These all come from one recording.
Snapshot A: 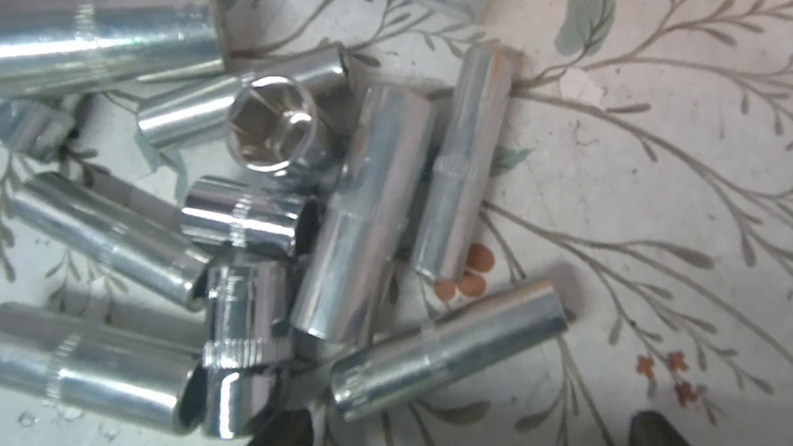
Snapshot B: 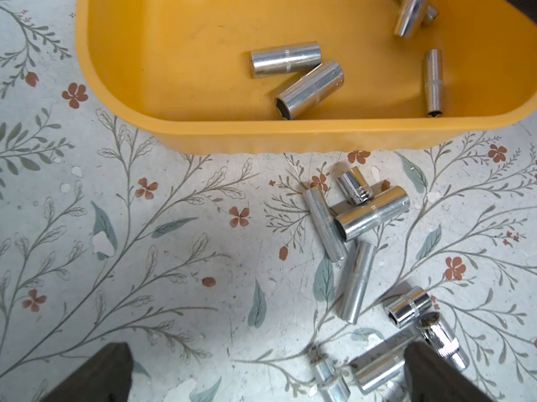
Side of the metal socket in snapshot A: left.
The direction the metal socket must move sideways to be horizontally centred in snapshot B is left.
